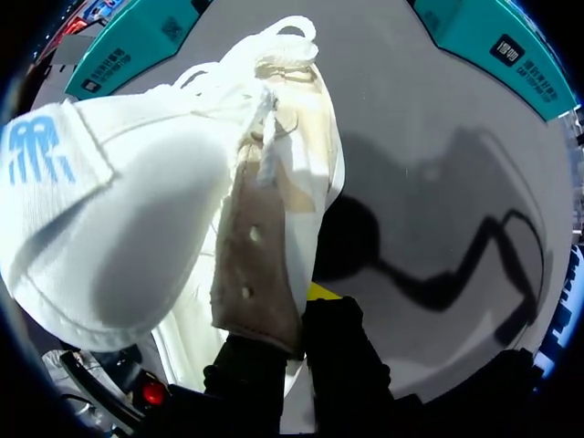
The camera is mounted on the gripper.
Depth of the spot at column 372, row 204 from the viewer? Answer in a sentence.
From the lens, the spot at column 372, row 204 is about 153 mm away.
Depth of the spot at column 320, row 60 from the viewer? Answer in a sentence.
From the lens, the spot at column 320, row 60 is about 161 mm away.
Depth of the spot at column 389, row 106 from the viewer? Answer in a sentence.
From the lens, the spot at column 389, row 106 is about 151 mm away.
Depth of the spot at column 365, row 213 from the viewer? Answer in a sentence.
From the lens, the spot at column 365, row 213 is about 154 mm away.
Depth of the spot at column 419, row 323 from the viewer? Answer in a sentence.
From the lens, the spot at column 419, row 323 is about 141 mm away.
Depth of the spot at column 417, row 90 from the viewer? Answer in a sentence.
From the lens, the spot at column 417, row 90 is about 145 mm away.
